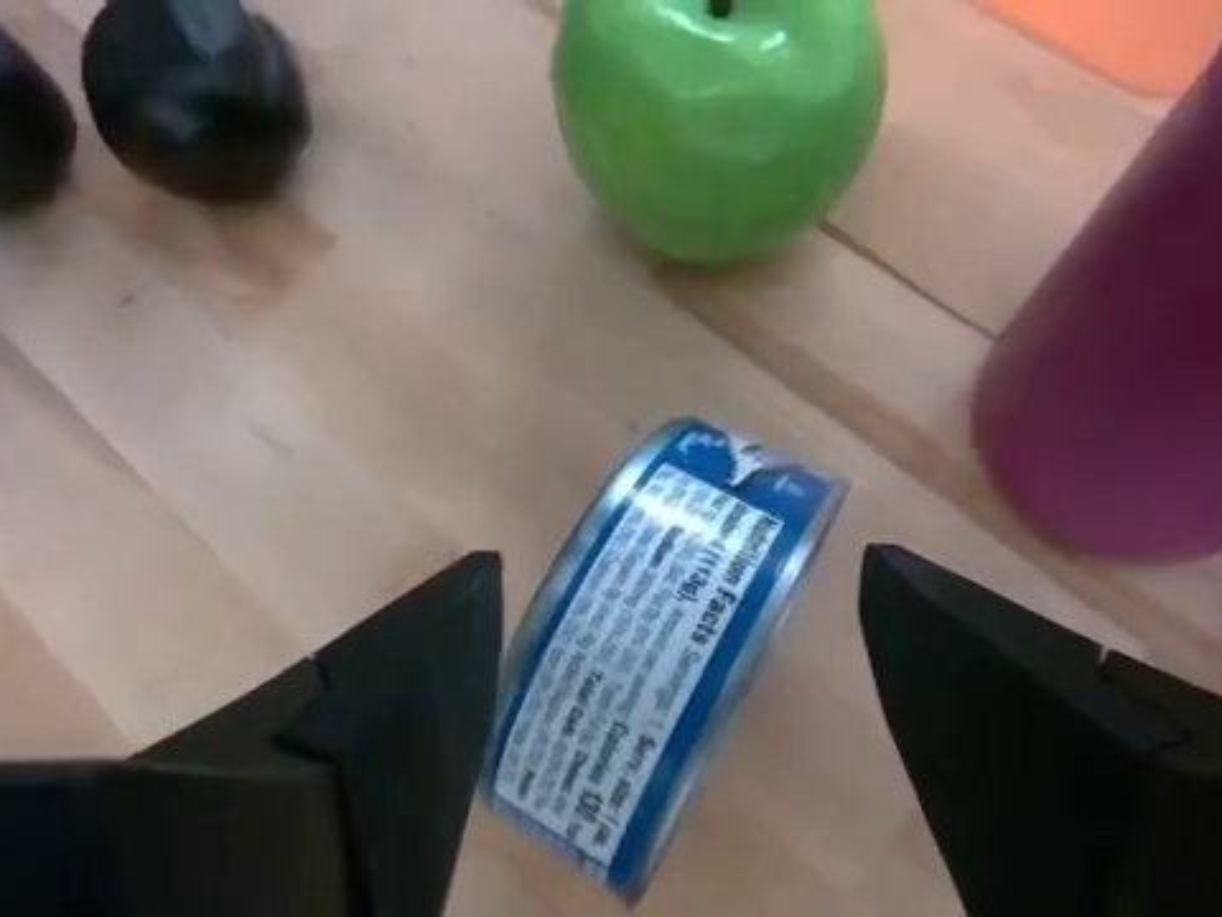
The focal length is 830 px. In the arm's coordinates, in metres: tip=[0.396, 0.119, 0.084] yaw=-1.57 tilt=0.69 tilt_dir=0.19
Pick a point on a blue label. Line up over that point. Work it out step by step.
Blue label: pixel (665, 650)
Spot straight below the gripper: (707, 604)
Gap right in the picture ≈ -0.006 m
Gap up in the picture ≈ -0.007 m
Picture right, in the arm's axes = (cos(yaw), sin(yaw)) = (cos(-1.57), sin(-1.57)) = (0.001, -1.000)
Picture up, in the arm's axes = (-sin(yaw), cos(yaw)) = (1.000, 0.001)
Move = gap right · picture right + gap up · picture up = -0.006 · (0.001, -1.000) + (-0.007) · (1.000, 0.001) = (-0.007, 0.006) m
Target = tip + move = (0.396, 0.119) + (-0.007, 0.006) = (0.389, 0.125) m
Distance to move = √((-0.007)² + 0.006²) = 0.009 m
Already lined up (within 0.02 m)? 0.009 < 0.02, so yes
